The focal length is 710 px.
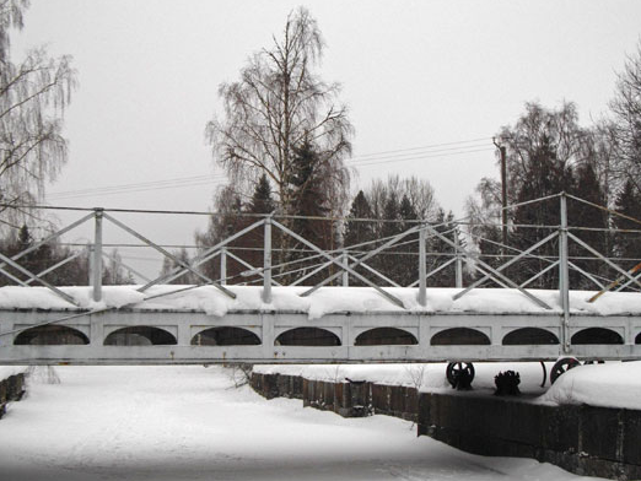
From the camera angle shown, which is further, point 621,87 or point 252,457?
point 621,87

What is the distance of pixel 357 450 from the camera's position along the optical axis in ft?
49.5

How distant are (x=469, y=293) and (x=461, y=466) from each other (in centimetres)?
363

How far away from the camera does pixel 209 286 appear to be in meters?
10.7

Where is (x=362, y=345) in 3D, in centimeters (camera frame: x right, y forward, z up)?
(66, 1095, -163)

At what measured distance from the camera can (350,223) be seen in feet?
149

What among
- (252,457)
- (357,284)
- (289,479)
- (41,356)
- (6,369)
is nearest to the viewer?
(41,356)

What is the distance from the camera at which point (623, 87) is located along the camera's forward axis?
23.0 m

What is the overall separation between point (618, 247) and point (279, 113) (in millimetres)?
16891

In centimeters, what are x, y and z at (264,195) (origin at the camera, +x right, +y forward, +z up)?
(-242, 3136, 193)

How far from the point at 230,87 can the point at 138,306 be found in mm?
16088

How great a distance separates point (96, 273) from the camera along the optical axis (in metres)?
10.00

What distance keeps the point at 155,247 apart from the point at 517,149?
26.8 meters

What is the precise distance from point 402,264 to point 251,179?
468 inches

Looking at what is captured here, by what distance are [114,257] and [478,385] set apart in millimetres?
9131

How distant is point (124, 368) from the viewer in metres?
49.8

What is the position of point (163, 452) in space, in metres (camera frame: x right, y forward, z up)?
(-3.32, 15.06, -4.50)

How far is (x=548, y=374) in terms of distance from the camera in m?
16.8

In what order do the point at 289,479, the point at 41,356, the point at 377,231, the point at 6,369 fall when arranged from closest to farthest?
the point at 41,356, the point at 289,479, the point at 6,369, the point at 377,231

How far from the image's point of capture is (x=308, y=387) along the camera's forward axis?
79.5ft

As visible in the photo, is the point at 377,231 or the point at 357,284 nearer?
the point at 357,284

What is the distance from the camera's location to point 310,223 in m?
27.7
